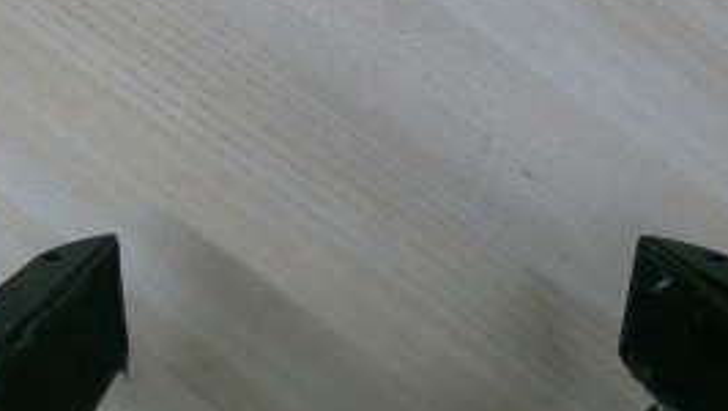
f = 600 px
Could you tell me how far apart the point at (463, 69) and the point at (255, 267) really are? Give it in inches. Reply in plain English.
Answer: My estimate is 2.2 in.
How far is the point at (255, 267) from where the picture was taken? Give it in inches. Reply in plain English.
Answer: It's roughly 4.5 in from the lens.
Could you check if the point at (425, 354) is closer to the camera than 2 in?
Answer: no
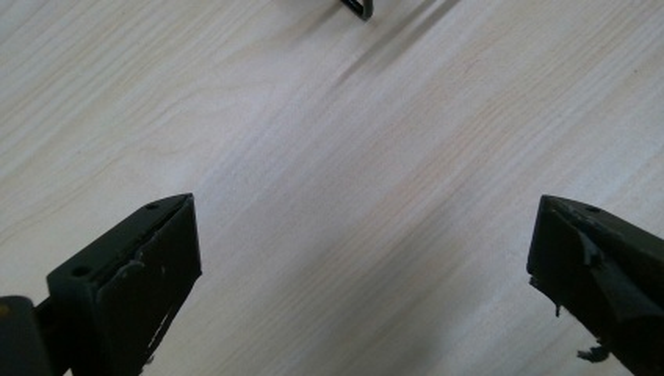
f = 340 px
Could you tell me how far apart the point at (520, 154) and the point at (362, 140) really are? Give it in inches. Reply in plain English.
Answer: My estimate is 2.5 in.
How far is the point at (442, 326) from where the picture was taken? Give it in inches. Reply in plain English.
Answer: It's roughly 5.0 in from the lens.
Could you check if the point at (74, 22) is closer to the camera than 14 in?
Answer: yes
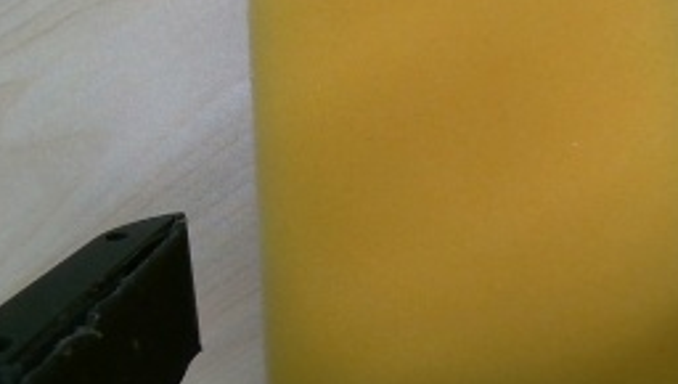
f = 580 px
Could you tell me how far apart the point at (570, 192) and the point at (38, 255) really are? Give it in inches. Reply in plain English.
Answer: My estimate is 4.7 in.
How far is the point at (541, 271) from where the picture was taken? Give it in inches. Reply in plain English.
Answer: It's roughly 2.9 in from the lens.
Could you check if the point at (366, 364) is closer to the camera than 2 in?
Answer: no
